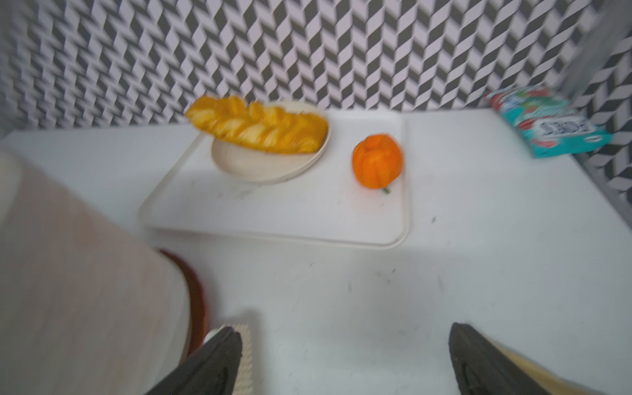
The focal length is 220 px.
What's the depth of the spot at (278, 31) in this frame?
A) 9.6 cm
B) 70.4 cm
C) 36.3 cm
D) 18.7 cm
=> C)
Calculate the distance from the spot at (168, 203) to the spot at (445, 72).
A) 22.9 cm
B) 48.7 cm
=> B)
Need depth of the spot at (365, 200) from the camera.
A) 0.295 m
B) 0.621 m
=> A)
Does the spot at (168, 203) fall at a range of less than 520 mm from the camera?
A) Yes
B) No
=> A)
